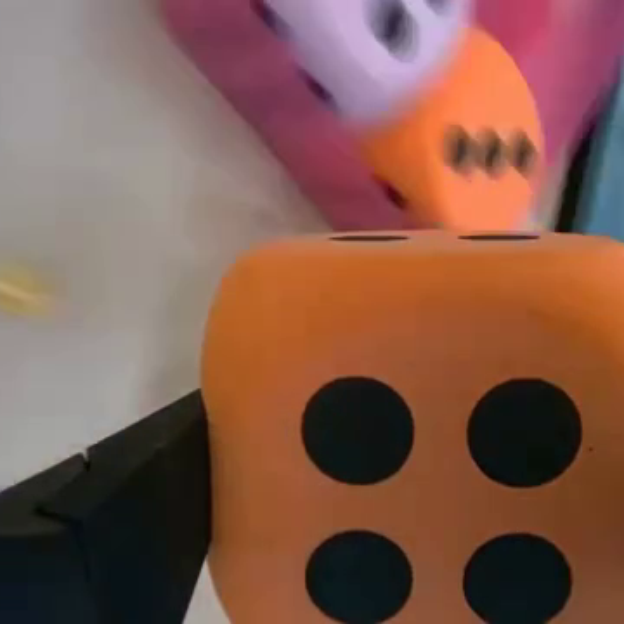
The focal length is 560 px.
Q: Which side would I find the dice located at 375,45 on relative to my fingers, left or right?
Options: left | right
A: left
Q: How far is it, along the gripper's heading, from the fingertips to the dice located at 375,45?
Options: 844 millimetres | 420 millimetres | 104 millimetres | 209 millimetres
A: 104 millimetres
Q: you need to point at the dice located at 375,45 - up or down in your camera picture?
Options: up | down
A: up
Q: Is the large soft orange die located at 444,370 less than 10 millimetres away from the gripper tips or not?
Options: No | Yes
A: No
